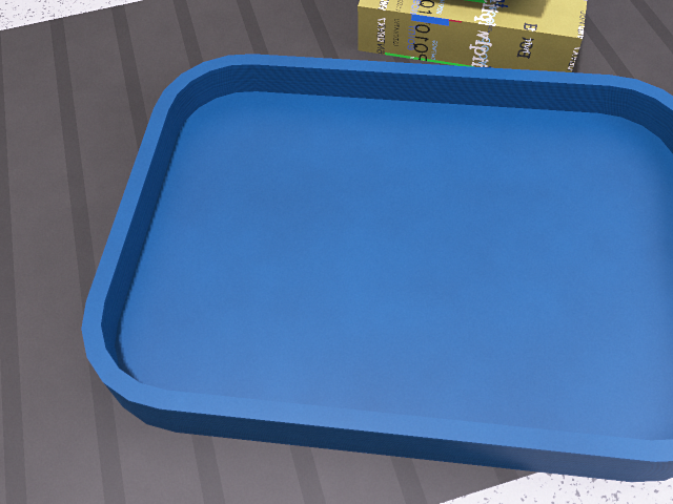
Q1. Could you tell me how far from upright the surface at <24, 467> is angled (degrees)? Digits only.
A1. 90

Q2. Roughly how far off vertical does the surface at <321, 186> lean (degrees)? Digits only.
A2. 90

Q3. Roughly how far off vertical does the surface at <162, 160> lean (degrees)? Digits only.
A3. 0

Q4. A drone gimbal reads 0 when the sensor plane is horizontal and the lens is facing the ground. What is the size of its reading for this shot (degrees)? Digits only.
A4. 33

